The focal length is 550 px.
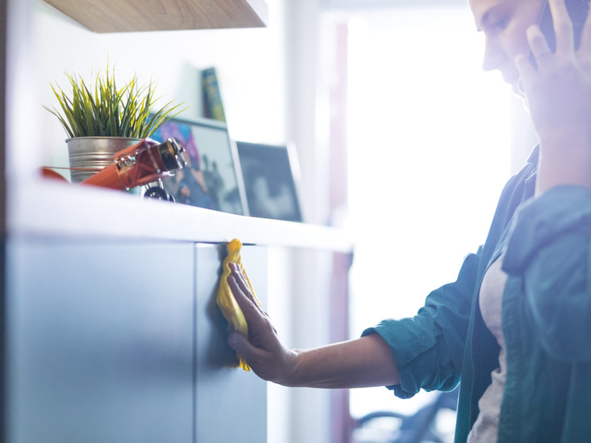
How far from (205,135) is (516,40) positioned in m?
0.70

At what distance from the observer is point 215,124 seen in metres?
1.29

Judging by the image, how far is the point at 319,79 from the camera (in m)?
2.54

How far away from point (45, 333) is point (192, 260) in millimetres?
247

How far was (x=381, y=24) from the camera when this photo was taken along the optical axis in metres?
2.68

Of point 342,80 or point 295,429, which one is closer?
point 295,429

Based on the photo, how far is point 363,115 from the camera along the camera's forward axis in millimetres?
3061

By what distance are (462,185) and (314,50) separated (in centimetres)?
104

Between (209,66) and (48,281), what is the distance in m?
1.22

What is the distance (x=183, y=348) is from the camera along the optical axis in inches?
23.7

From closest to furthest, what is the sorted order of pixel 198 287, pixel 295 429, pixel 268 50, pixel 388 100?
1. pixel 198 287
2. pixel 268 50
3. pixel 295 429
4. pixel 388 100

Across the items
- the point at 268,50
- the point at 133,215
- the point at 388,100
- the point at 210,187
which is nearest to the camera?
the point at 133,215

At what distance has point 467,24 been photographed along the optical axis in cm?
263

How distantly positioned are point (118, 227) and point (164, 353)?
0.63ft

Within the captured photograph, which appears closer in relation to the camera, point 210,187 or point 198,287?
point 198,287

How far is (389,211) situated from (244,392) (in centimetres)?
229

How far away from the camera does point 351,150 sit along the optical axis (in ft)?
10.3

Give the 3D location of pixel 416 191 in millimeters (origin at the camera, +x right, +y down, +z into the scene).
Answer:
(653, -165, 2967)

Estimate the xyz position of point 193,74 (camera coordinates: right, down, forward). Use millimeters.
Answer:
(-260, -376, 1396)

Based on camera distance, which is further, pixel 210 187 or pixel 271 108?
pixel 271 108

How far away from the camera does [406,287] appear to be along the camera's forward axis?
3.02 metres

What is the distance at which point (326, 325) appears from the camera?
259 cm

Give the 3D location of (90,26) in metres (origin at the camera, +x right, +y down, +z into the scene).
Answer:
(-0.34, -0.33, 0.92)
